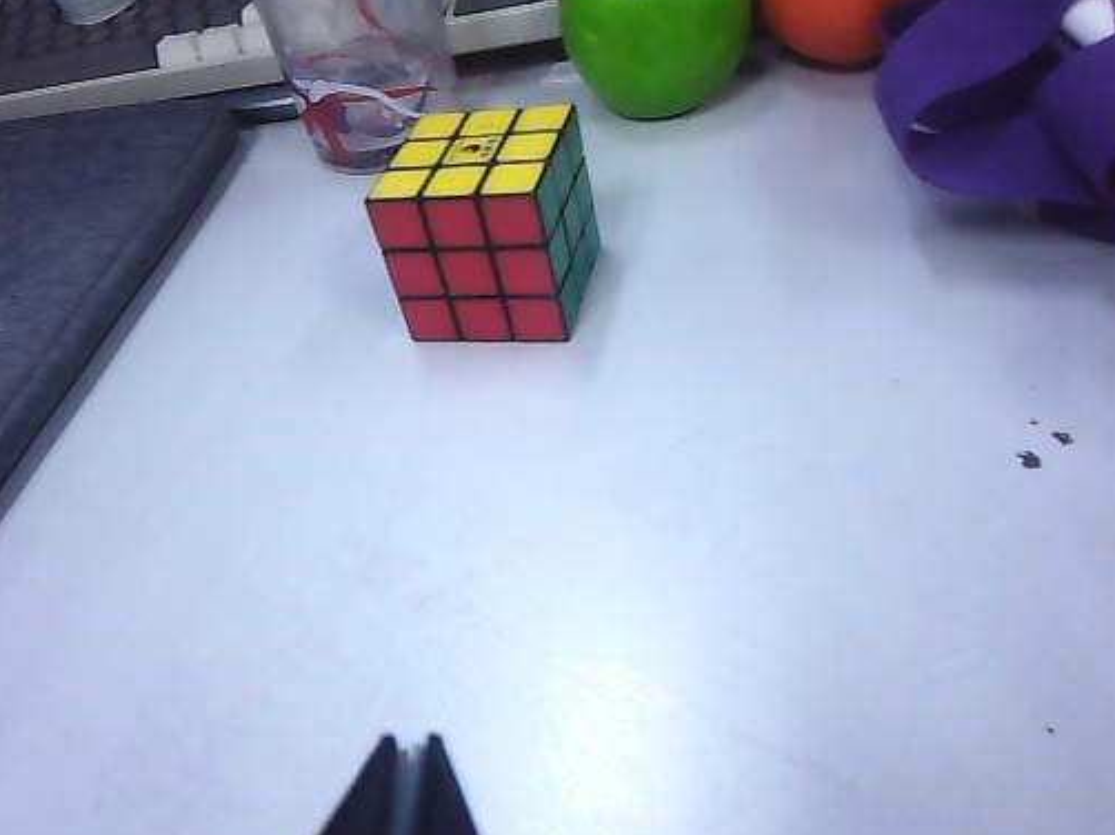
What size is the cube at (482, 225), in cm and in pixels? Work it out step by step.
Actual size ≈ 7.8 cm
Edges: (474, 112), (492, 340)
Apparent size = √((492 − 474)² + (340 − 112)²) = 229 px
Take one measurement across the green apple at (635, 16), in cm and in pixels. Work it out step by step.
Actual size ≈ 7.6 cm
Edges: (563, 16), (749, 16)
Apparent size = 749 − 563 = 186 px
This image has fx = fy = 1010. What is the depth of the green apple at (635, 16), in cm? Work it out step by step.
Depth = focal length × actual size ÷ apparent size = 1010 × 7.6 ÷ 186 = 41.3 cm
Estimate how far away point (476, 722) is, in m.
0.232
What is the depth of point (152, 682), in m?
0.262
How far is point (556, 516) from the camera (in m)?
0.276
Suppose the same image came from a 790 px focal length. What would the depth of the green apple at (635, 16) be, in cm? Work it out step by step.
Depth = focal length × actual size ÷ apparent size = 790 × 7.6 ÷ 186 = 32.3 cm
